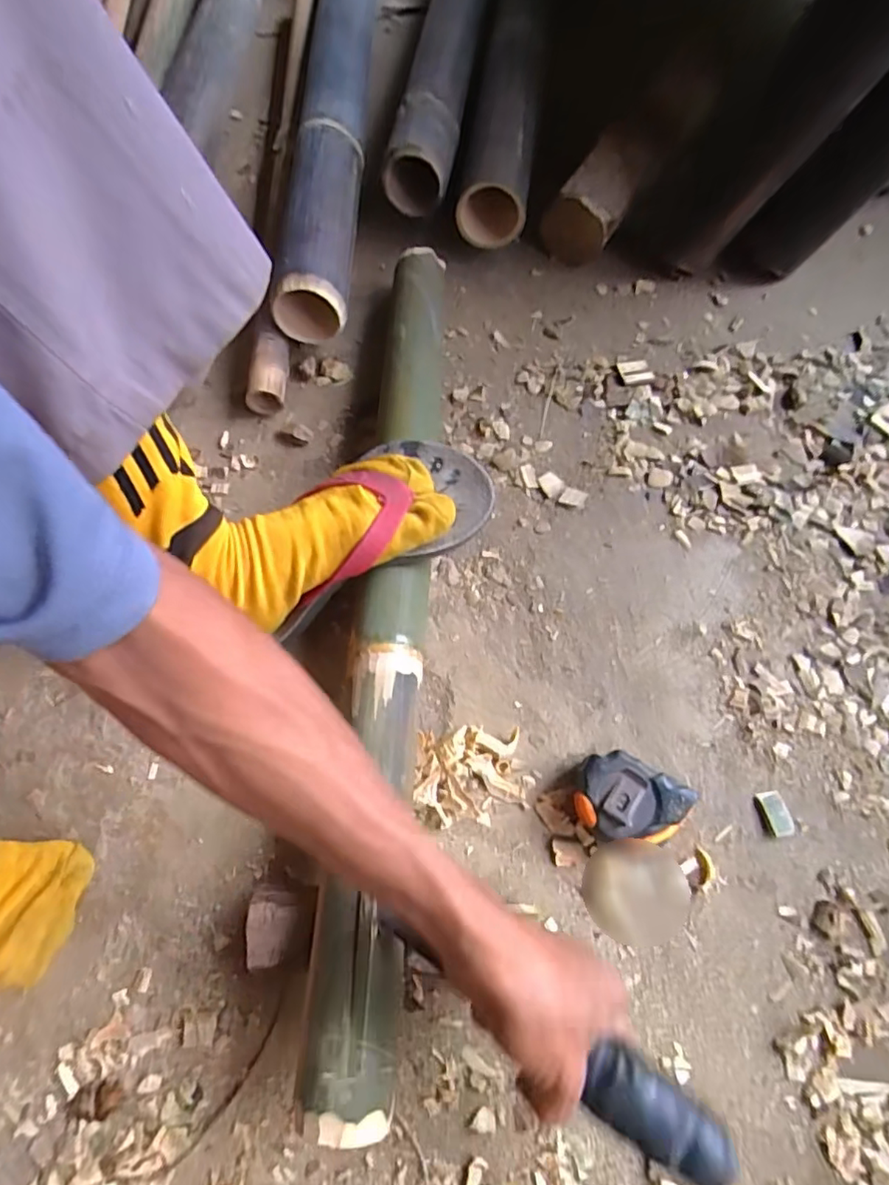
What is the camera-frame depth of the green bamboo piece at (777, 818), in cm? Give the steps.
Edges: (766, 791), (783, 839)
Real span parallel to the image plane ≈ 3.6 cm
Span in pixels = √((783 - 766)² + (839 - 791)²) = 51 px
Focal length ≈ 590 px
Distance = focal length · real span / span in pixels = 590 · 3.6 / 51 = 41.6 cm
